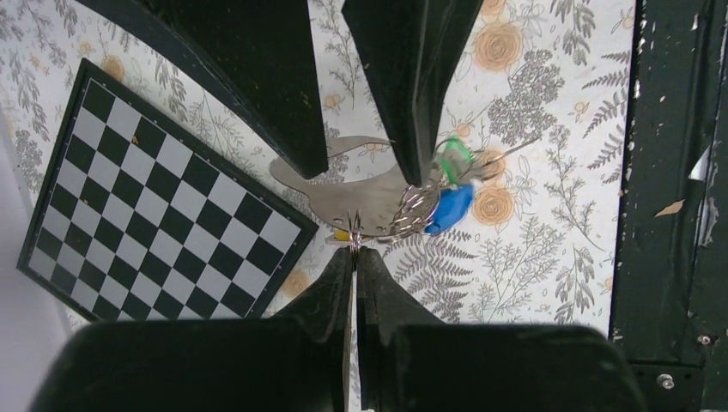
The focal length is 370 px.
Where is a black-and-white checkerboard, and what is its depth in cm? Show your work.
Location: (165, 240)
Edges: (50, 162), (261, 313)
Apparent size = sqrt((261 - 50)^2 + (313 - 162)^2) = 259 px
Real size: about 31.3 cm
Depth = focal length * real size / apparent size = 370 * 31.3 / 259 = 44.7 cm
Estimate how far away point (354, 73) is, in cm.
36.1
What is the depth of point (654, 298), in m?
0.353
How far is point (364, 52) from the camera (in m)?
0.082
